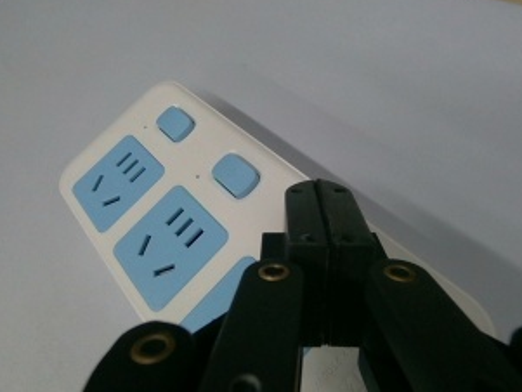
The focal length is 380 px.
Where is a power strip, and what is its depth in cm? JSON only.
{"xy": [174, 186], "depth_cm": 14.0}
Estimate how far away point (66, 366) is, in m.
0.153
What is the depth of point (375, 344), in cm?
7.2
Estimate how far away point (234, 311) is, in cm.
6.4
